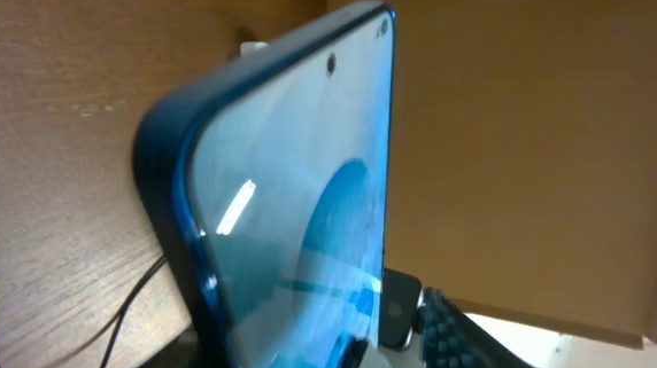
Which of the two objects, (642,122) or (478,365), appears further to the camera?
(642,122)

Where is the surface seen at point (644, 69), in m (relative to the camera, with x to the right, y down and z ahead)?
(0.609, -0.221, 0.695)

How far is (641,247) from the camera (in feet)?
2.576

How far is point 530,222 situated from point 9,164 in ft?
3.014

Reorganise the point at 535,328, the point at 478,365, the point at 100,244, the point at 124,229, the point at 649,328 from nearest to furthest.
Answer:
the point at 478,365, the point at 100,244, the point at 124,229, the point at 649,328, the point at 535,328

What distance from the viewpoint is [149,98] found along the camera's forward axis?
0.382 metres

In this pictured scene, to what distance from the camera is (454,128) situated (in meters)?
0.854

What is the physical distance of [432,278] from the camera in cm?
98.9

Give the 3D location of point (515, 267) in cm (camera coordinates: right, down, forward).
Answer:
(45.9, 20.6, 90.4)

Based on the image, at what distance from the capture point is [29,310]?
0.936 ft

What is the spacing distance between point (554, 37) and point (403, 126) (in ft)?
1.163

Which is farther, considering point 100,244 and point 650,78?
point 650,78

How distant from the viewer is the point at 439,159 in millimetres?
886

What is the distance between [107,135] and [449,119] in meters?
0.709

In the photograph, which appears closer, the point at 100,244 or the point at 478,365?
the point at 478,365

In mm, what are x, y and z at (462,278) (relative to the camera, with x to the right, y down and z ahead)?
(348, 245, 961)

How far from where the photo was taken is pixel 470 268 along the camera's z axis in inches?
37.19

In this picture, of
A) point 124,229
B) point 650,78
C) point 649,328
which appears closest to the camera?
point 124,229

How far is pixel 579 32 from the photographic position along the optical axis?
2.348ft

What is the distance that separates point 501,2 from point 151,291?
0.808 m

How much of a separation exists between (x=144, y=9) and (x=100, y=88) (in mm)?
97

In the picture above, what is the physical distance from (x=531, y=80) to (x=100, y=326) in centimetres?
84.0

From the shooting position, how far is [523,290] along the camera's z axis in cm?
91.6
